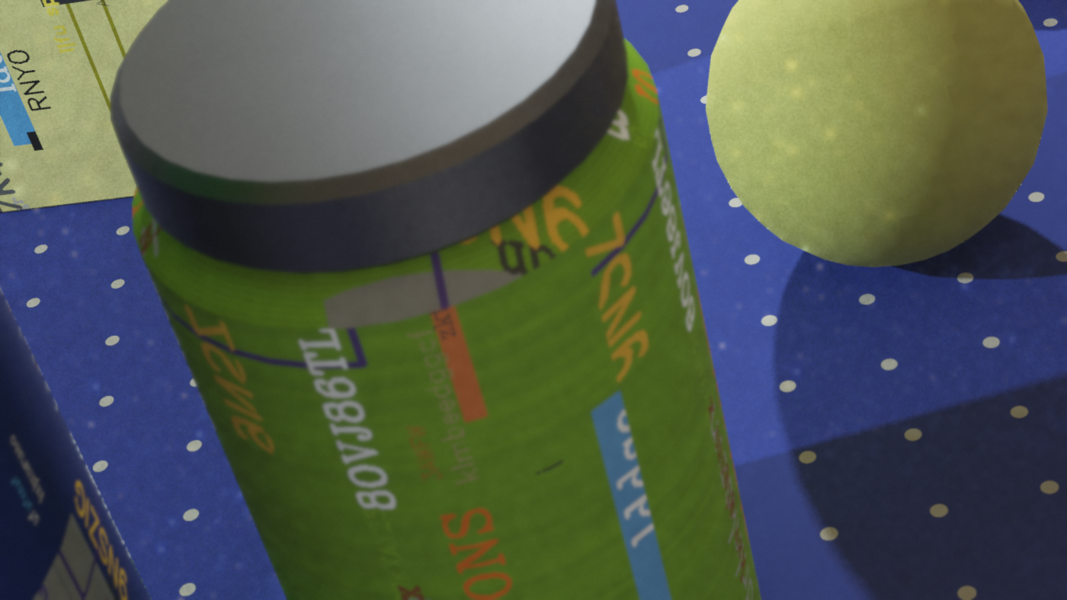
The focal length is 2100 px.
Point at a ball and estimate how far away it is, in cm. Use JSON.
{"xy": [876, 120], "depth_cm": 38.5}
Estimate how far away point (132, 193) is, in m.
0.502
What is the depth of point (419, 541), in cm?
29.0
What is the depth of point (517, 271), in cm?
26.5
